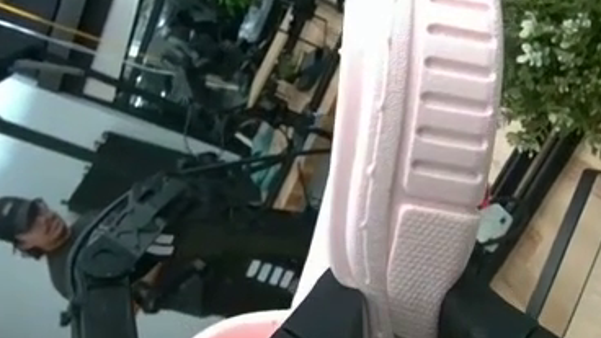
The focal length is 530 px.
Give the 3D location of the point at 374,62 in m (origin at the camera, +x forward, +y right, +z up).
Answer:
(0.084, 0.012, 0.017)

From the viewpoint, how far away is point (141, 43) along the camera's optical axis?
182.03 inches

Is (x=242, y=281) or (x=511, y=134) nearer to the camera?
(x=511, y=134)

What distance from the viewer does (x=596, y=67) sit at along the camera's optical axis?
37.0 cm

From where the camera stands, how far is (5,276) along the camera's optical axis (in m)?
4.208

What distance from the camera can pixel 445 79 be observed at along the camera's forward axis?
3.23 inches

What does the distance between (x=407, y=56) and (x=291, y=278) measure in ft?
6.069

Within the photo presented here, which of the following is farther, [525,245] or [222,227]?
[525,245]

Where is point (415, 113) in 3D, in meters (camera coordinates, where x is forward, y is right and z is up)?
(0.082, 0.018, 0.009)

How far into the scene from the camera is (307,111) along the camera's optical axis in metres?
1.686

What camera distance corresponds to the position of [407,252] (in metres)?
0.085

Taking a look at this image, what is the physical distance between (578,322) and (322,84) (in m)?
1.433

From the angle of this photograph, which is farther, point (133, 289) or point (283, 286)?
point (283, 286)

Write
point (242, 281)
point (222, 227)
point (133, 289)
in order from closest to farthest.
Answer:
point (133, 289) → point (222, 227) → point (242, 281)

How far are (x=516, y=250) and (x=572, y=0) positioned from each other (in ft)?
1.063

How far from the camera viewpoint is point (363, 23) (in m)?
0.087

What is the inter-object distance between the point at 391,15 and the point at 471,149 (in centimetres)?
2.5

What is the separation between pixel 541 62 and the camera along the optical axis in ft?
1.243

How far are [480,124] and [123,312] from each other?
36.9cm

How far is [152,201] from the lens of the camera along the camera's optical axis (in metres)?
0.455

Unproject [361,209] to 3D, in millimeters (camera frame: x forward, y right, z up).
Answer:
(85, 10, -7)

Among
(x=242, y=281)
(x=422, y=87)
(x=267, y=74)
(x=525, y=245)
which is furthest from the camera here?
(x=267, y=74)
